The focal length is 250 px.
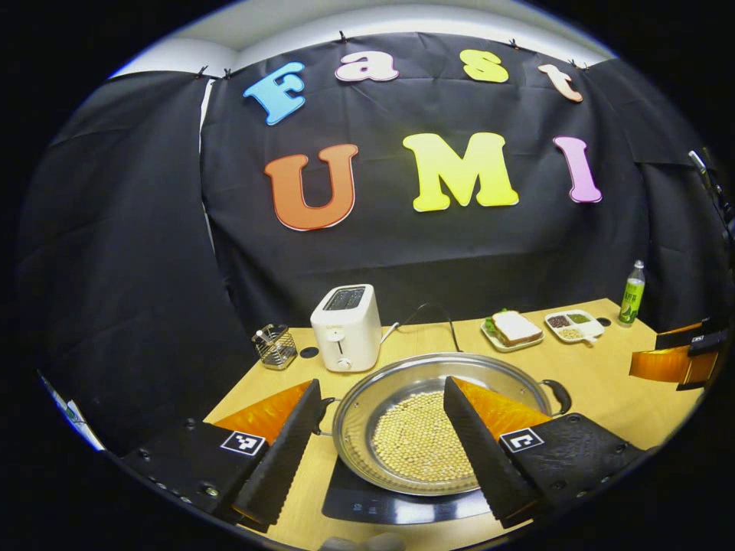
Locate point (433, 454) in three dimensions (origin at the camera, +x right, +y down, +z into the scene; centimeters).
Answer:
(8.1, 26.7, 22.8)

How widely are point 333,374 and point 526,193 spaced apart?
0.823 meters

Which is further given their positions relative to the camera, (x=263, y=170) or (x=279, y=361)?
(x=263, y=170)

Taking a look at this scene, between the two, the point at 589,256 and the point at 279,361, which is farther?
the point at 589,256

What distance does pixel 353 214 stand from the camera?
732 mm

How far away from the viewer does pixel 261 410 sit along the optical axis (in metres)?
0.101

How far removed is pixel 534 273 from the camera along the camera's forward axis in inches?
27.24

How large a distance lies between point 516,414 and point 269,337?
0.565m

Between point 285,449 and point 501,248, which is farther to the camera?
point 501,248

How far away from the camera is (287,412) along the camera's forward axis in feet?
0.339

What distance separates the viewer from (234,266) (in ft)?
2.596

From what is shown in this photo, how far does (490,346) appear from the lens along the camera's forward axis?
531mm

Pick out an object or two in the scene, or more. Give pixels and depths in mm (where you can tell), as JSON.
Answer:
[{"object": "cooktop", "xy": [387, 500]}, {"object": "toaster", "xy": [347, 327], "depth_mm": 480}, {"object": "pot", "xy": [432, 406], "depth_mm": 322}, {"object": "little wire metal basket", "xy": [275, 347]}]

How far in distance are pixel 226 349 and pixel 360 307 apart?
0.580 m

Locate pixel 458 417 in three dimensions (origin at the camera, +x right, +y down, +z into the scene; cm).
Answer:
(4.8, 8.8, 10.6)

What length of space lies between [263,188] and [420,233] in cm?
54.4

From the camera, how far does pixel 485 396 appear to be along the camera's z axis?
0.357 feet

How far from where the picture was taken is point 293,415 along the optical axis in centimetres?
9.9
